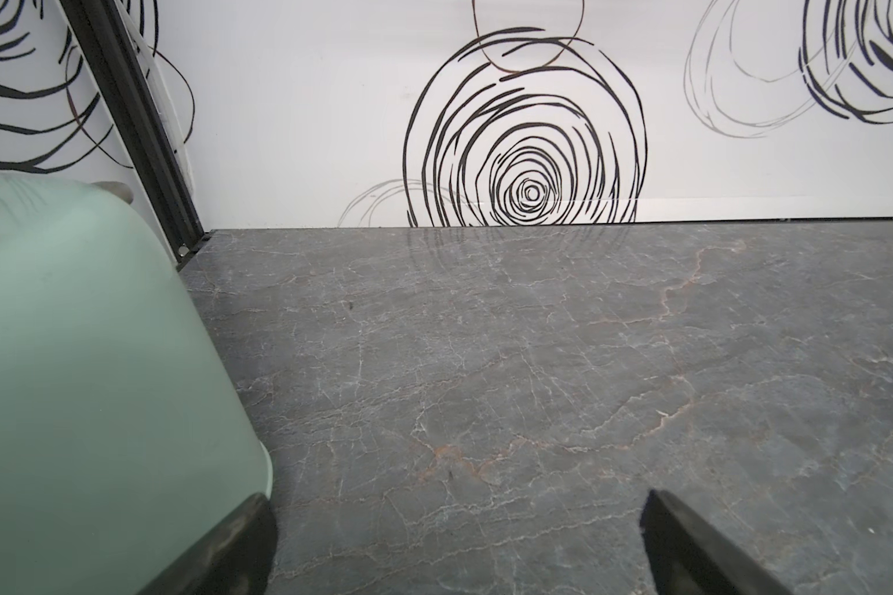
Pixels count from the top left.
Determine the axial distance between the fingertips and the mint-green toaster. Round it. Around 2 centimeters
For alignment with the mint-green toaster, what lateral step should the arm take? Round it. 11 centimeters to the left
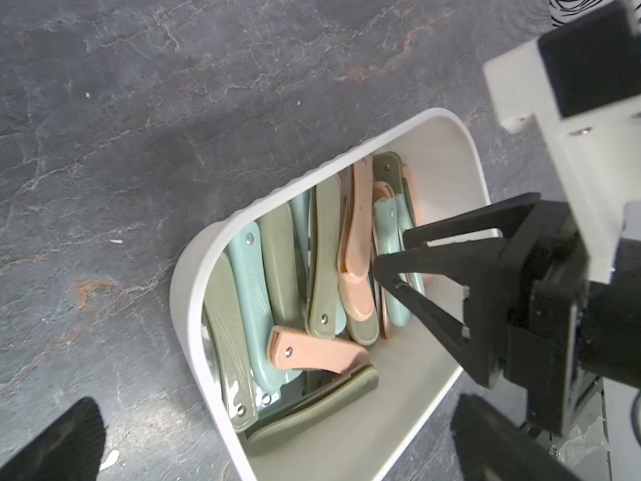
Determine the axial distance between the fingertips and the white storage box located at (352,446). Round it. Around 7 centimeters
For alignment with the white storage box, what lateral step should the arm take? Round it. 5 centimeters to the right
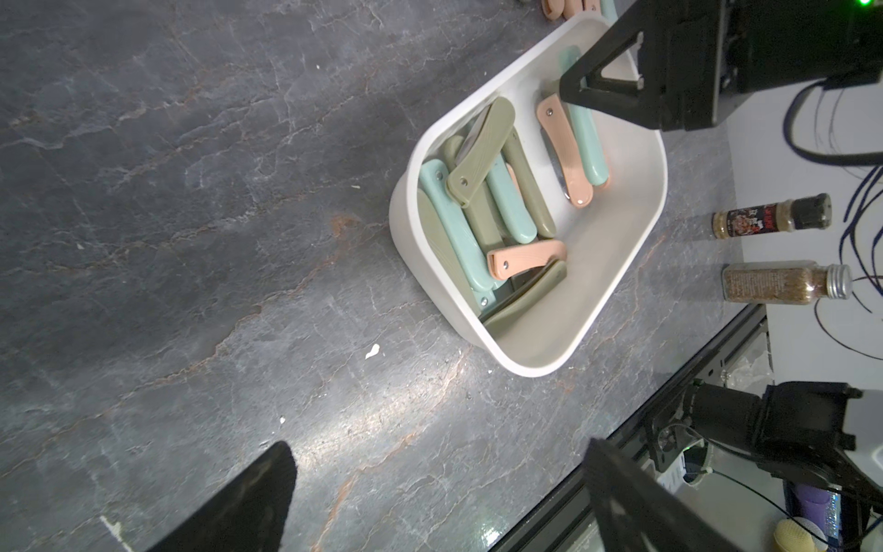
Determine the axial distance between the fingertips and the white storage box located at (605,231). Round it. Around 21 centimeters
For alignment with the white storage box, what lateral step should the arm take? Round it. 16 centimeters to the right
